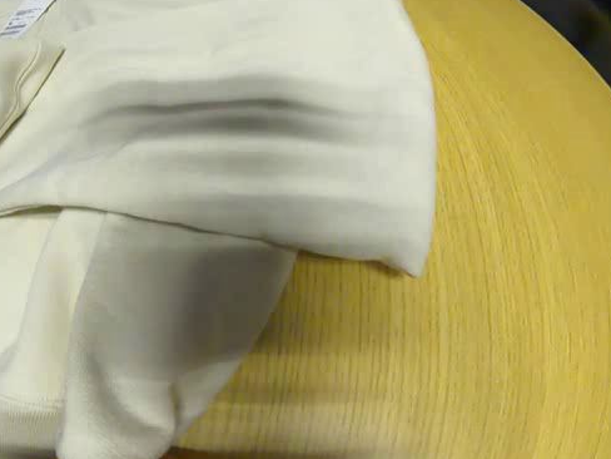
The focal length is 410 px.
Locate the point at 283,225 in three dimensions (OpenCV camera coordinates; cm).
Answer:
(-0.9, -0.2, 15.9)

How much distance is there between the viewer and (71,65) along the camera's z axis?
20.4cm

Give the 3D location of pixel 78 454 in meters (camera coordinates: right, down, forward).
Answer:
(-0.065, 0.081, 0.093)

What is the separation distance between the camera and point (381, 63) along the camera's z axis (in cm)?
21.2

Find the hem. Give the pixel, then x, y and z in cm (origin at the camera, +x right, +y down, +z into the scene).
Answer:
[8, 458], at (-10.5, 10.2, 9.9)

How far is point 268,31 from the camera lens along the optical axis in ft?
0.717

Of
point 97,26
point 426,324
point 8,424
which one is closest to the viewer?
point 8,424

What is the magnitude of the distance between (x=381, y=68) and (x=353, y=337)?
0.518 feet

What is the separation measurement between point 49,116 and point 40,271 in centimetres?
11.3

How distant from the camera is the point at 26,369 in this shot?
0.112 meters

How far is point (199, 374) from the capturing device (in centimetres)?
13.0

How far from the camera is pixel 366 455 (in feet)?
0.438

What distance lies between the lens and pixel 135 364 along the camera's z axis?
0.392 feet

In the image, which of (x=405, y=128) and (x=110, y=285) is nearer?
(x=110, y=285)

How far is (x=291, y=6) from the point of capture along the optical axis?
233 millimetres

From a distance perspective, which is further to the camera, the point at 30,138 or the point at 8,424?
the point at 30,138

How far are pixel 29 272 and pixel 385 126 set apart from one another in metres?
0.181

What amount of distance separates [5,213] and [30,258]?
3.3cm
